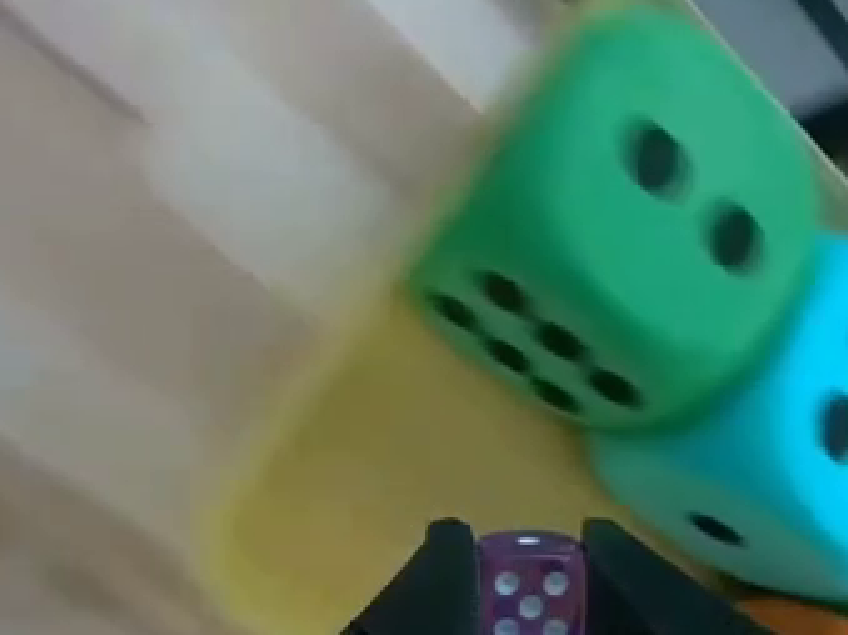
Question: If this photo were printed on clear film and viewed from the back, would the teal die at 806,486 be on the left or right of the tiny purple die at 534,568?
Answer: Left

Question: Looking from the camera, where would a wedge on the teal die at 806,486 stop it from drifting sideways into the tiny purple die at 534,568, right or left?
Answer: Left

